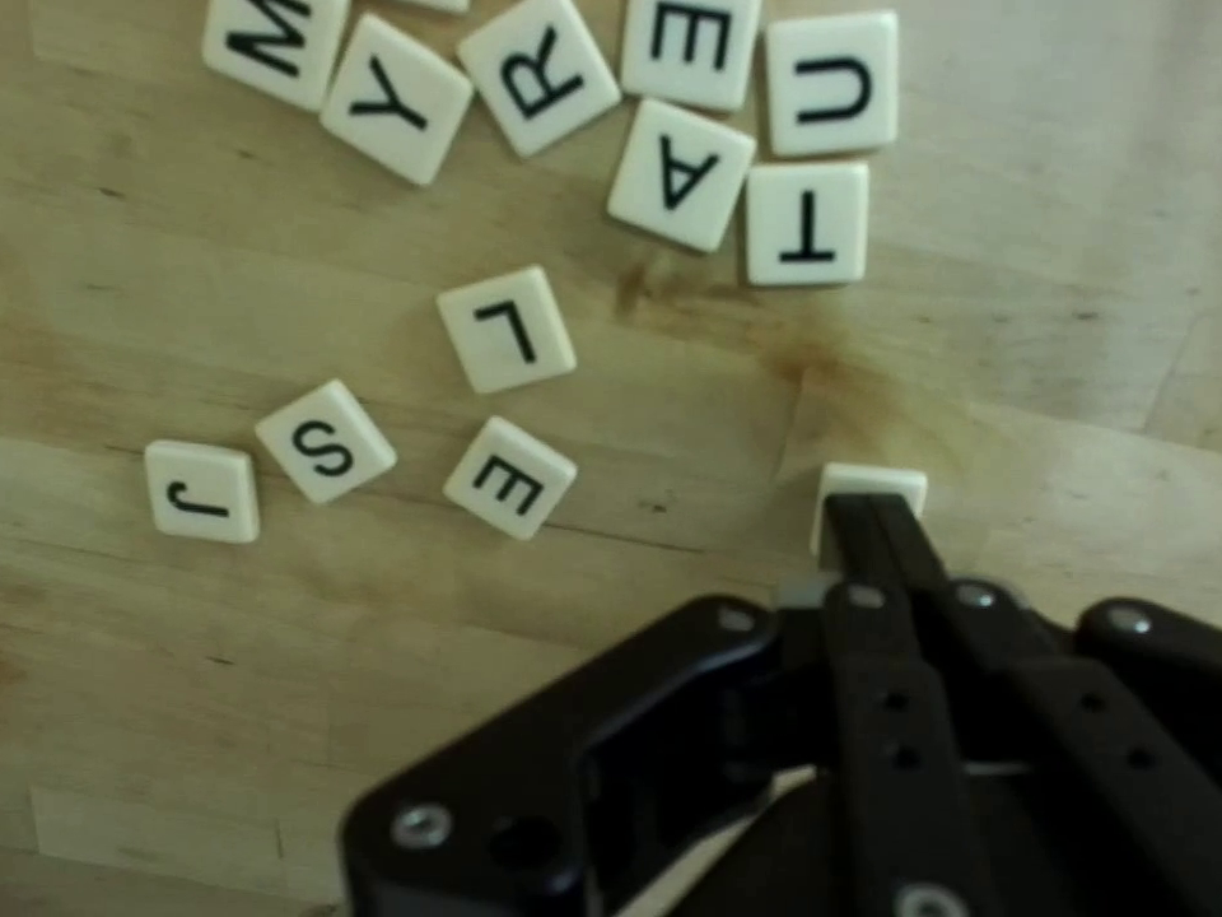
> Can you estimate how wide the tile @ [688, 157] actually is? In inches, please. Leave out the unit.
0.7
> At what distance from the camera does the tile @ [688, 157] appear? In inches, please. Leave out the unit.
5.7
